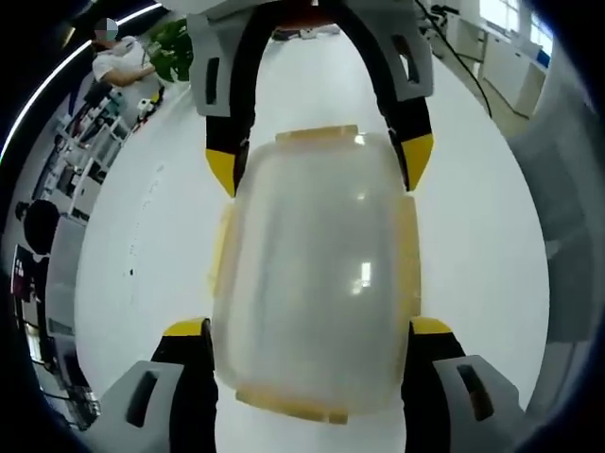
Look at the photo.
Looking through the camera, point [412, 161] is about 10.5 centimetres away.
Point [245, 209] lies at roughly 19.3 centimetres from the camera.
The estimated depth of point [266, 66] from the camera is 38.0 centimetres.
